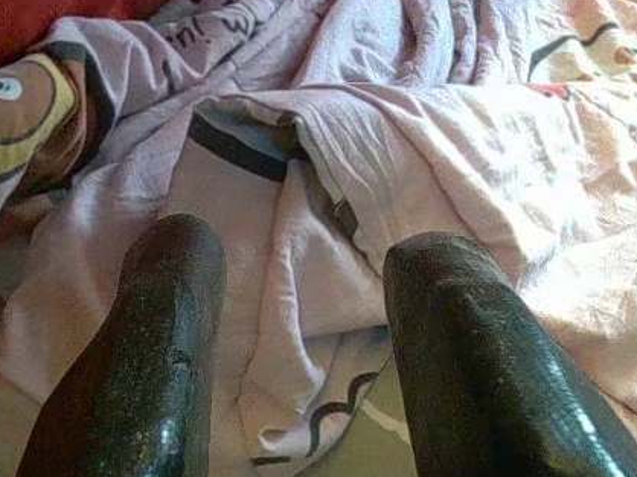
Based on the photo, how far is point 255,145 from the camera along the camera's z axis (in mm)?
251

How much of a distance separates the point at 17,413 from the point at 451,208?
0.664 feet

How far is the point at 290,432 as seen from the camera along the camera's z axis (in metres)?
0.26

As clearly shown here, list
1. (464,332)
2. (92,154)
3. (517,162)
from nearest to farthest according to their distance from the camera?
(464,332) < (92,154) < (517,162)

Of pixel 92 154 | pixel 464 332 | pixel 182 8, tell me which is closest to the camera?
pixel 464 332

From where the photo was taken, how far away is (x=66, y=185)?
27.5 cm

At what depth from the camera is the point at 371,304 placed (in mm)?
269

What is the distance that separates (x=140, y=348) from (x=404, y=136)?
0.22m

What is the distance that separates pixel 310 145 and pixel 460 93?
113 mm

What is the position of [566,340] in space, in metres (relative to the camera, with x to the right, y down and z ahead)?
(0.115, 0.048, 0.299)

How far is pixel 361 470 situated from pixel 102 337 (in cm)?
24.6

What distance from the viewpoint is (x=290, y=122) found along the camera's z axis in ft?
0.80

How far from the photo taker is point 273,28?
13.55 inches

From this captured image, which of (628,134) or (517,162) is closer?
(517,162)

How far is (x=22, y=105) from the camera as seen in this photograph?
212mm

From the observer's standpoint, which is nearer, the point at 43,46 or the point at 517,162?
the point at 43,46

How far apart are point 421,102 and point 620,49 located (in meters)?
0.34

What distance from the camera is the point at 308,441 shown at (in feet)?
0.87

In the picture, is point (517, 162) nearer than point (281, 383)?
No

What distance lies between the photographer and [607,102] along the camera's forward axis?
0.41 meters

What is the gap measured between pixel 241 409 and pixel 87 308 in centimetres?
7.5

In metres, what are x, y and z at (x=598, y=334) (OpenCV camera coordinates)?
(0.129, 0.045, 0.298)

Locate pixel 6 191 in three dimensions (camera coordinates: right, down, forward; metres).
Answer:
(-0.118, -0.018, 0.220)
